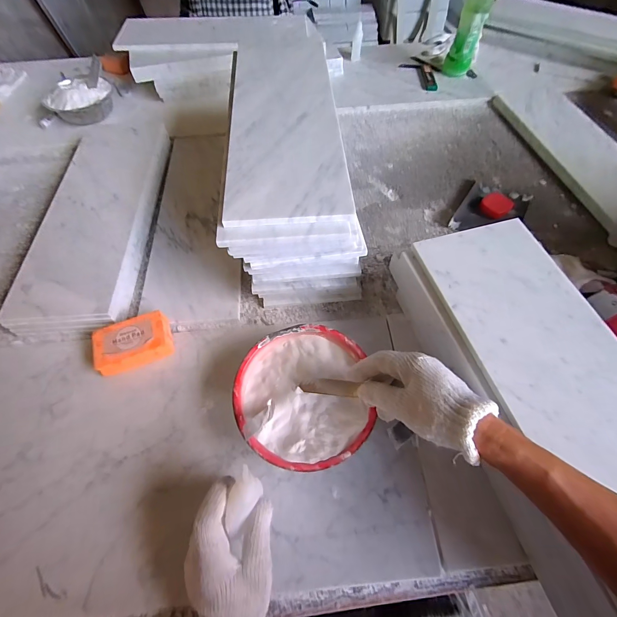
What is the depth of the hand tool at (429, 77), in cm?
80.8
